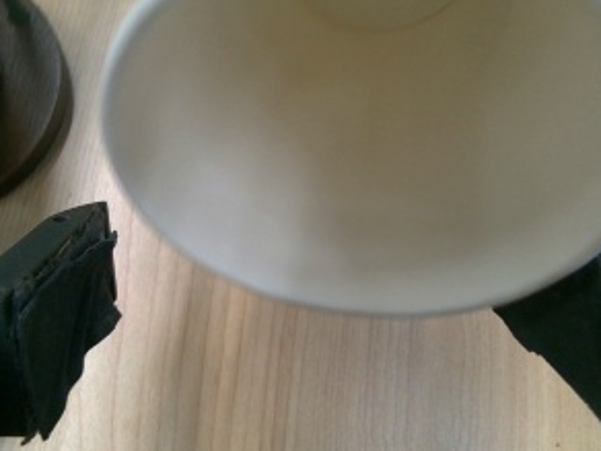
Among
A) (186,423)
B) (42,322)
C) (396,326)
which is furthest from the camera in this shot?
(396,326)

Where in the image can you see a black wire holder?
(42, 85)

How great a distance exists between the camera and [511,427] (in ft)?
0.576

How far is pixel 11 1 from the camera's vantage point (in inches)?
6.04

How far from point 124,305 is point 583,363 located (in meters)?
0.137

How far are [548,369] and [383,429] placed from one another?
7.1cm

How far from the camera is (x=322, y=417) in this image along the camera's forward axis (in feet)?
0.534

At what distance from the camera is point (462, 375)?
0.177 metres

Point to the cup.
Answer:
(377, 147)

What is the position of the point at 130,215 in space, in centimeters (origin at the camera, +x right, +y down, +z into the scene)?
(-6.5, -0.4, 16.5)

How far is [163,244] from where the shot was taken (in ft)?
0.543

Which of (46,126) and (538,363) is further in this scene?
(538,363)

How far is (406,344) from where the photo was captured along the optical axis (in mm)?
175

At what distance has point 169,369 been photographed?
15.6 centimetres

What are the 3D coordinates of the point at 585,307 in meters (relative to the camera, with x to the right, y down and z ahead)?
(0.043, 0.013, 0.073)

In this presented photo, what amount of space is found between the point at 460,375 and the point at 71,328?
0.148 metres

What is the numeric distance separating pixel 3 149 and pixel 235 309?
0.104 meters

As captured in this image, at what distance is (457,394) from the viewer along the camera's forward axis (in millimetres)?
175
